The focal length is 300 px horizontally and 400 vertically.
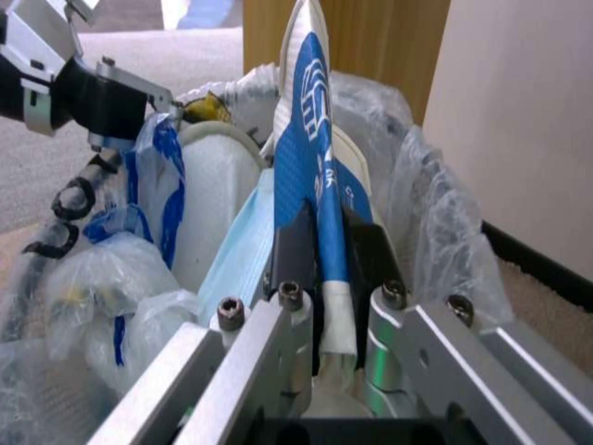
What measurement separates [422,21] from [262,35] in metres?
0.26

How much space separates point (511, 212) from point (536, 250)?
0.08m

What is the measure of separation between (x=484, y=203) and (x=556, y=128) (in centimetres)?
18.6

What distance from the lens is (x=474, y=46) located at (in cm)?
69.6

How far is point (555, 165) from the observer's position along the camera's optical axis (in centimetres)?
63.2

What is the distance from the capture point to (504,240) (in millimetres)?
728

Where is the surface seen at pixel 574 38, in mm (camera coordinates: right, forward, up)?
(532, 567, 264)

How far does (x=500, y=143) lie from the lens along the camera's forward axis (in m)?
0.70

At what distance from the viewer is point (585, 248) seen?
2.048 ft

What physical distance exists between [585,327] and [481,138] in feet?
1.20

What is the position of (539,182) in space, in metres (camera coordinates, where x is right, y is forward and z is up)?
(0.541, 0.658, 0.066)

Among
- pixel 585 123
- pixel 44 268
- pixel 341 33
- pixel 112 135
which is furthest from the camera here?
pixel 585 123

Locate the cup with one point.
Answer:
[309, 124]

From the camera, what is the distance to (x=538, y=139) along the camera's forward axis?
64.3 cm

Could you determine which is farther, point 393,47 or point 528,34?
point 528,34

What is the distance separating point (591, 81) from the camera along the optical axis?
1.846ft

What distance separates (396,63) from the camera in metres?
0.41

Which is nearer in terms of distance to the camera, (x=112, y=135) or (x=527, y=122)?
(x=112, y=135)
